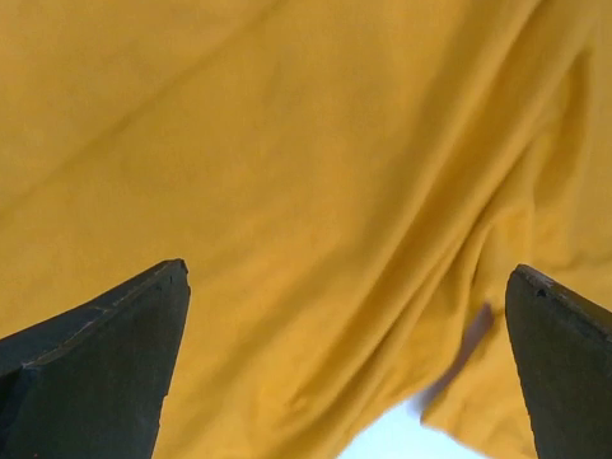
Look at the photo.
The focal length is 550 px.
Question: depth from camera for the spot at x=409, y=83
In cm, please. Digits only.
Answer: 26.1

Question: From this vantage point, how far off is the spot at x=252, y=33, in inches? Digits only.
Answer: 9.5

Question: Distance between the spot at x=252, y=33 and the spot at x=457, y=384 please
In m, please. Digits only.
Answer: 0.214

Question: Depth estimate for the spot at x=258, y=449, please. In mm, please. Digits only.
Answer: 290

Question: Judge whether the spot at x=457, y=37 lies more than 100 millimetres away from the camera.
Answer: yes

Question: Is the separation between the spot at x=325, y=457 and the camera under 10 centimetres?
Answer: no

